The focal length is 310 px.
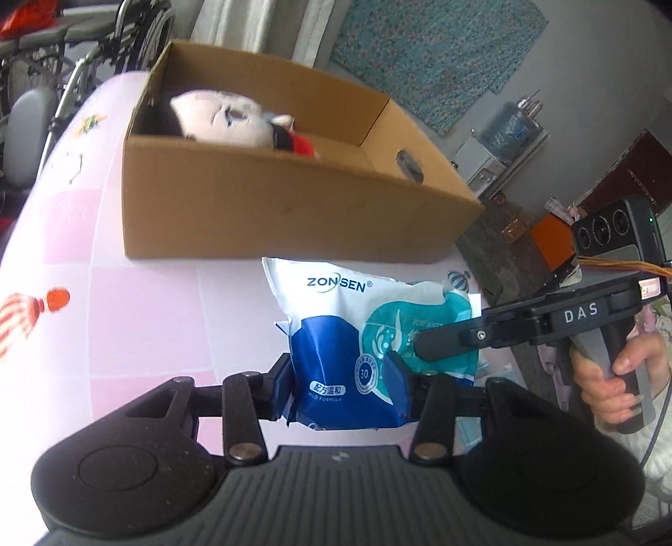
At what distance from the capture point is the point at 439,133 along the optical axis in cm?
183.6

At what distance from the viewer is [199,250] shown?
0.836 ft

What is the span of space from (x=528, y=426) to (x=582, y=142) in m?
3.29

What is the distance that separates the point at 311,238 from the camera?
30.3cm

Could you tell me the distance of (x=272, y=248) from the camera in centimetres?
29.3

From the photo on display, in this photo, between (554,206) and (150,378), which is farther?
(554,206)

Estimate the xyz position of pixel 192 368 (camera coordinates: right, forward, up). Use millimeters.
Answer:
(-108, 212, -60)

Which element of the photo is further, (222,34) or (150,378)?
(222,34)

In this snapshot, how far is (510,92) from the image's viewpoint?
158.6 centimetres

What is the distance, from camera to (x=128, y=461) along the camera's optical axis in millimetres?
49

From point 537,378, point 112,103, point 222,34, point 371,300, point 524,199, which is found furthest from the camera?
point 524,199

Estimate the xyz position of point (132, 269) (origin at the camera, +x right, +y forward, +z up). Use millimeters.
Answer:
(-175, 226, 16)

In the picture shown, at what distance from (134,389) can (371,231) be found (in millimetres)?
265

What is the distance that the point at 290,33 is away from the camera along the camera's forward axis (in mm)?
663

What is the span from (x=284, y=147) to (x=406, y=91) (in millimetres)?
1651

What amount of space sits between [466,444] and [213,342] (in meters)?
0.26

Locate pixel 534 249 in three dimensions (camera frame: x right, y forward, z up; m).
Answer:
(1.627, 2.213, 0.320)

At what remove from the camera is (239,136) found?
0.740ft

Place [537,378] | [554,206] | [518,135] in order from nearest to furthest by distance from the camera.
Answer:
[537,378] < [518,135] < [554,206]

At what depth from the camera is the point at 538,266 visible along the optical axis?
2066mm

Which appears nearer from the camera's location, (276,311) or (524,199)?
(276,311)

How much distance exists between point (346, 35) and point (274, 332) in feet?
5.06

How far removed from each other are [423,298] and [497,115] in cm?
222.1
